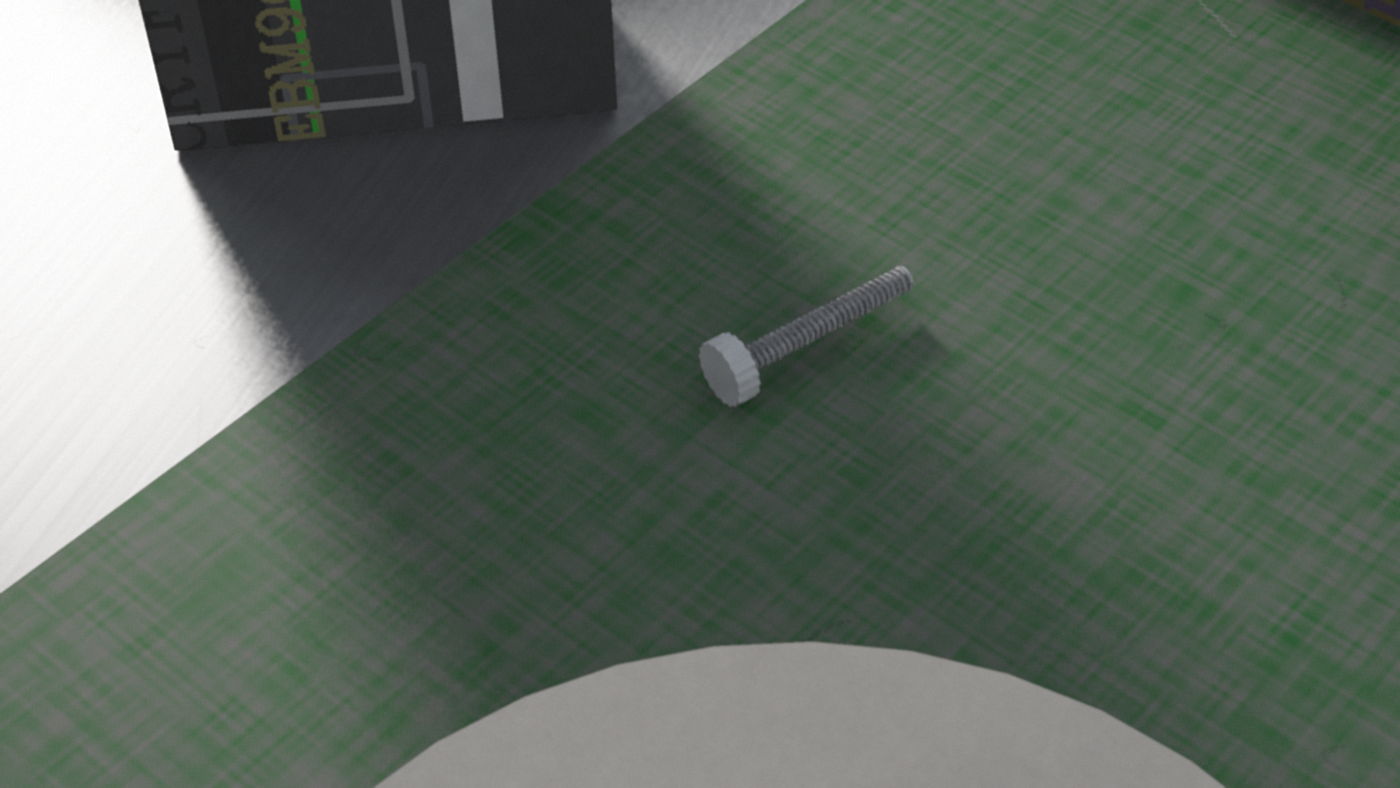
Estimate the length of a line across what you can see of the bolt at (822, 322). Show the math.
Actual size ≈ 3.3 cm
Opposite edges: (707, 380), (911, 278)
Apparent size = √((911 − 707)² + (380 − 278)²) = 228 px
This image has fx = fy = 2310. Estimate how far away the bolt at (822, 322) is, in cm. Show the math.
Distance from the camera = focal length × actual size ÷ apparent size = 2310 × 3.3 ÷ 228 = 33.4 cm
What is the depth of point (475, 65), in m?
0.349
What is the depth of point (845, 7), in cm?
37.6
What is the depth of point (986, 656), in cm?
28.6
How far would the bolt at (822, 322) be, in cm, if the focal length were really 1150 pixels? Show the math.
Distance from the camera = focal length × actual size ÷ apparent size = 1150 × 3.3 ÷ 228 = 16.6 cm
